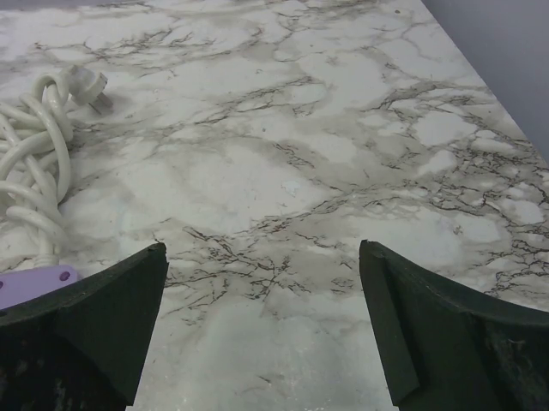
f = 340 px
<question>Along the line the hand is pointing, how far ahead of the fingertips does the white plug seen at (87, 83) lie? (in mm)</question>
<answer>about 181 millimetres</answer>
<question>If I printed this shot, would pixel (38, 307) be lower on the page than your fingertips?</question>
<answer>yes</answer>
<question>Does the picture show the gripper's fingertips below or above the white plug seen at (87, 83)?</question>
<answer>below</answer>
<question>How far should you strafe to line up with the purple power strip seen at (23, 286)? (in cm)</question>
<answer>left 13.5 centimetres</answer>
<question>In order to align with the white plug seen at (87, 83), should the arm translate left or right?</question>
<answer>left</answer>
